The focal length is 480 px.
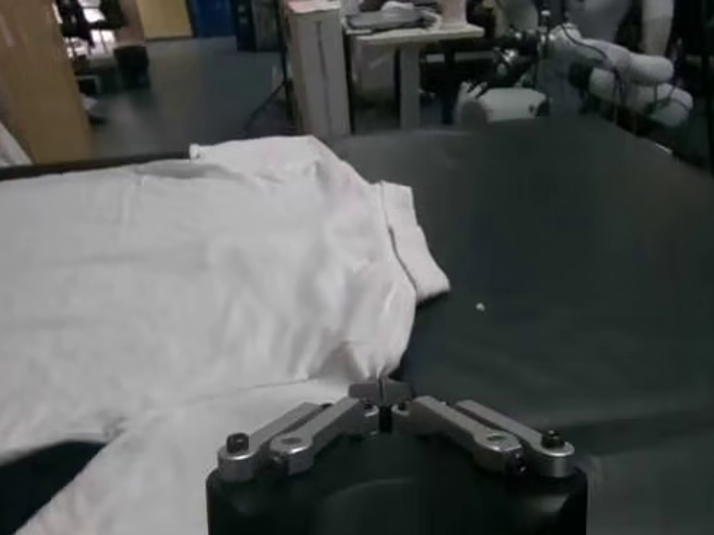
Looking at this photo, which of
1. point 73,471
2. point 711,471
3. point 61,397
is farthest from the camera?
point 61,397

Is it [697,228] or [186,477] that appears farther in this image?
[697,228]

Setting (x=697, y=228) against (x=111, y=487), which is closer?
(x=111, y=487)

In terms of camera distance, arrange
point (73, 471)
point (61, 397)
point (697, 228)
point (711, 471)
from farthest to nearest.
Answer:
point (697, 228) > point (61, 397) > point (73, 471) > point (711, 471)

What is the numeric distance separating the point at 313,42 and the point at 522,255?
106.9 cm

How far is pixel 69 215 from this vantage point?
524 mm

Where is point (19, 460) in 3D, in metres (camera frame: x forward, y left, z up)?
(0.280, 0.201, -0.115)

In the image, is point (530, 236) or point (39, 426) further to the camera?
point (530, 236)

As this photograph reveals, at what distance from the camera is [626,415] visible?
26.2 centimetres

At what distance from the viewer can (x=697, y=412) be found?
25.9cm

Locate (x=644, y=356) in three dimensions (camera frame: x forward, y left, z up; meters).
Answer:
(0.294, -0.179, -0.055)

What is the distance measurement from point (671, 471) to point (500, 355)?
4.19 inches

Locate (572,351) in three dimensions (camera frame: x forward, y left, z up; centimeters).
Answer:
(30.3, -13.7, -5.3)

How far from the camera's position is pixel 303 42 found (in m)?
1.25

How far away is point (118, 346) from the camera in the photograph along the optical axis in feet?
1.13

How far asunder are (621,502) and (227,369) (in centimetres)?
23.7

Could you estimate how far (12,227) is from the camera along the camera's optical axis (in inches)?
20.31

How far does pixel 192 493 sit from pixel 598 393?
23.3 cm

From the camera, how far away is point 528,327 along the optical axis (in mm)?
323

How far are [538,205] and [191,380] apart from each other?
338 millimetres

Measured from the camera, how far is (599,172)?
0.49 m

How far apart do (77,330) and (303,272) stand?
179 mm

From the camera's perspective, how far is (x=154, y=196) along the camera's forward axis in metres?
0.54
